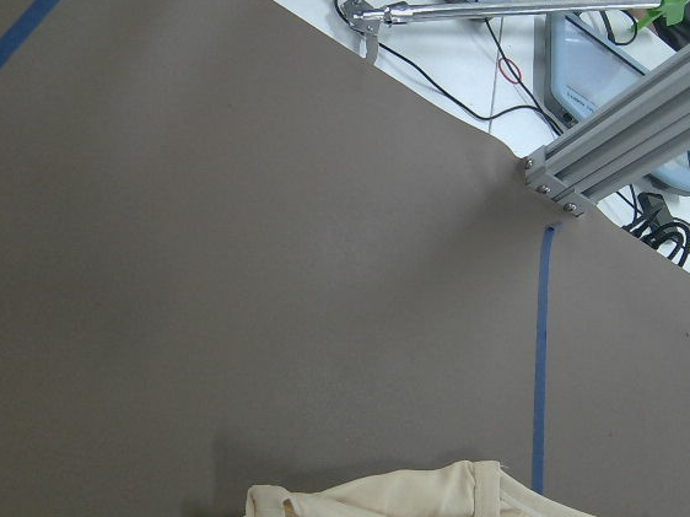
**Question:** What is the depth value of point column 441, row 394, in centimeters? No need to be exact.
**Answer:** ~37 cm

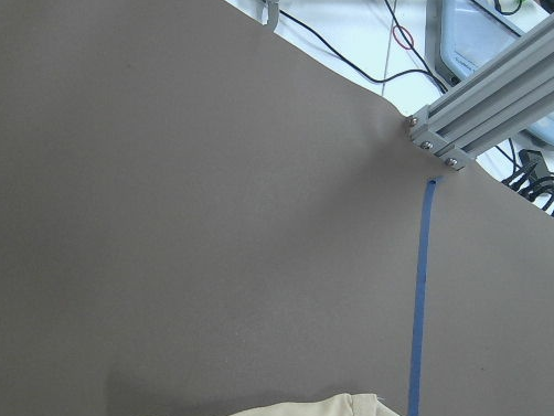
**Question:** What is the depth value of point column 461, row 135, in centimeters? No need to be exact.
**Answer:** ~47 cm

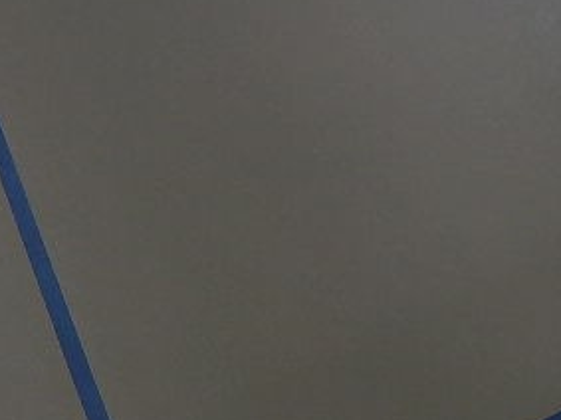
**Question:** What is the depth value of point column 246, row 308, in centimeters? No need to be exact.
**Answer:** ~49 cm

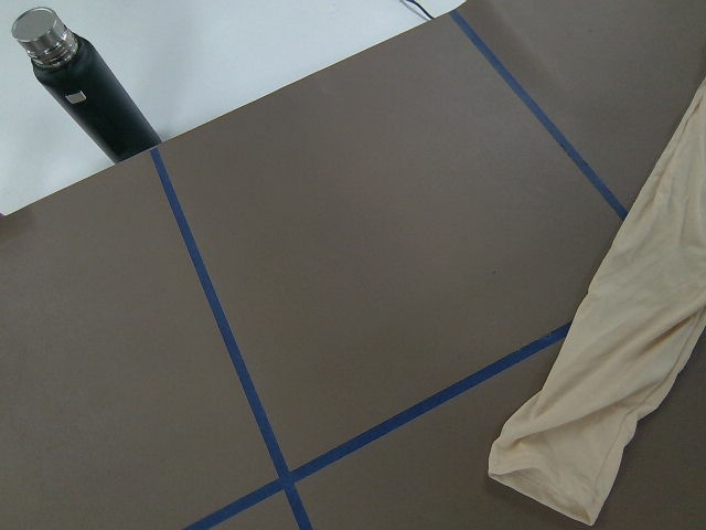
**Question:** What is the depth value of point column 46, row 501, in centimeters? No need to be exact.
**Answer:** ~46 cm

